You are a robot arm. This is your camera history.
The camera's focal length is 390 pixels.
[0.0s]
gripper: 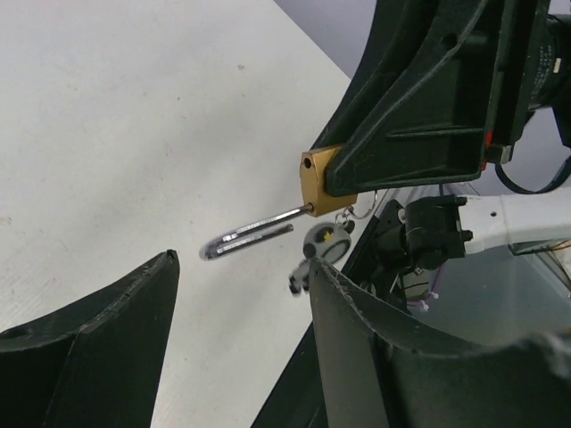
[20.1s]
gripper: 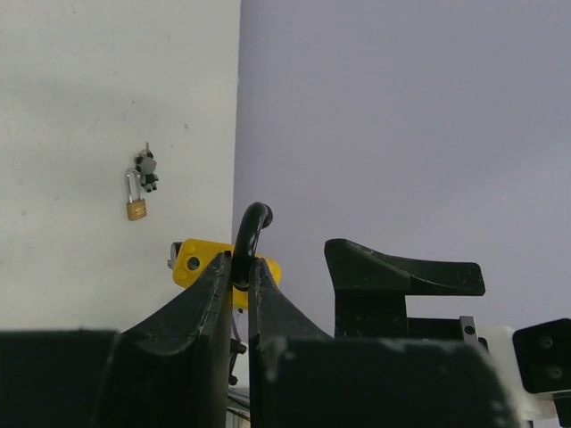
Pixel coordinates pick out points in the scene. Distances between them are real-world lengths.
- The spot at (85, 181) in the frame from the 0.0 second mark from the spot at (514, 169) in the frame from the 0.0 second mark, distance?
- Approximately 0.736 m.
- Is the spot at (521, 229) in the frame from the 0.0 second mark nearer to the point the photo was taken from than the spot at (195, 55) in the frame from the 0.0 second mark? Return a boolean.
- True
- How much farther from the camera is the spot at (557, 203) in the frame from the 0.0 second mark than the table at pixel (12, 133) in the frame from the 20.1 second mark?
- 0.080 m.
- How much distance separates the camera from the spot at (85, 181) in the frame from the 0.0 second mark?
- Approximately 0.427 m.
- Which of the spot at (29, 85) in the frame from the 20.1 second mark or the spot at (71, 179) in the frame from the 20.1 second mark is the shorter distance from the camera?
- The spot at (29, 85) in the frame from the 20.1 second mark.
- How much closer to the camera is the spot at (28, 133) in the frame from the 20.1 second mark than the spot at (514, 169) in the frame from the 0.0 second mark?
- 0.363 m.
